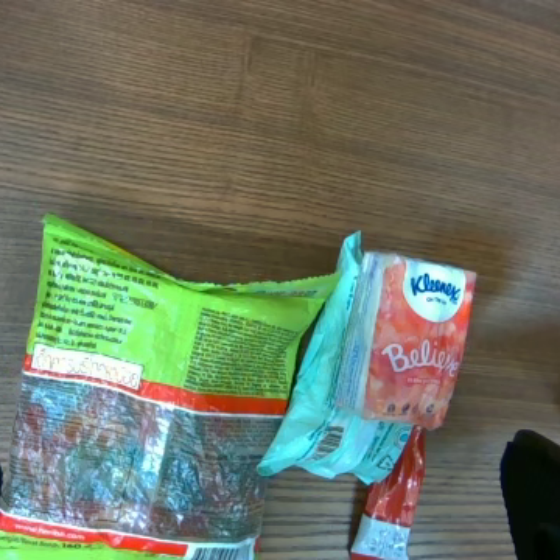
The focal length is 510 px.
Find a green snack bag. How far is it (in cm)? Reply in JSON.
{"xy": [156, 378], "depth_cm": 23.1}
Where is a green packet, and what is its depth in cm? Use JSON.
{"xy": [330, 442], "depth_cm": 24.6}
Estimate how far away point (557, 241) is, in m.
0.324
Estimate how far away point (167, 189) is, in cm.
25.6
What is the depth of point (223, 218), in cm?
26.5
